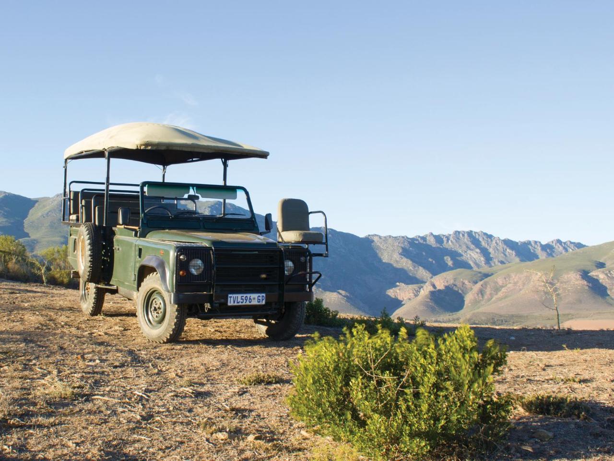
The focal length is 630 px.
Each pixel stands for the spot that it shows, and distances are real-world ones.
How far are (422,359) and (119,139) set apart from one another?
699cm

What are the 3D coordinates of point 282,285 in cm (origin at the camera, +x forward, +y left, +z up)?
(897, 35, -77)

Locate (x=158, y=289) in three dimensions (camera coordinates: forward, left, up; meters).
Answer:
(8.65, 2.03, -0.81)

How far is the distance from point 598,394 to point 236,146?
6496mm

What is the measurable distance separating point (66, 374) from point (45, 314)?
16.2 feet

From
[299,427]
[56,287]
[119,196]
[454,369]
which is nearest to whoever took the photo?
[454,369]

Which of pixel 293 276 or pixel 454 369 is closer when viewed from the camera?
pixel 454 369

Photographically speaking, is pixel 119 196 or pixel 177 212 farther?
pixel 119 196

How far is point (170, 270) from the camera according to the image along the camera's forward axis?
27.0 feet

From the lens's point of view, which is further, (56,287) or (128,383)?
(56,287)

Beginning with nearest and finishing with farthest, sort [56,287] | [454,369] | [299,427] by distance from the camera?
[454,369] → [299,427] → [56,287]

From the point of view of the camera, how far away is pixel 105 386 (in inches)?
245

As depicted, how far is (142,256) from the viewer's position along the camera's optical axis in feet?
29.8

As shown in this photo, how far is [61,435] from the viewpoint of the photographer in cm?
479

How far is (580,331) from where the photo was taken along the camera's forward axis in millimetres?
13227

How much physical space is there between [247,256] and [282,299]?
2.63ft

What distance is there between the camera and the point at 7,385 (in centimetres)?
606

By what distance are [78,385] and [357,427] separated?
10.2ft

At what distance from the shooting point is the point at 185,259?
826 cm

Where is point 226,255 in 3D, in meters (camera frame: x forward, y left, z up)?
(8.55, 1.08, -0.34)

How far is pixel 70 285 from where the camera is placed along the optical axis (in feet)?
67.9

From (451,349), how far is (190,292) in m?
4.70

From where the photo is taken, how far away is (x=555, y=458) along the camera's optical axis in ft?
14.8
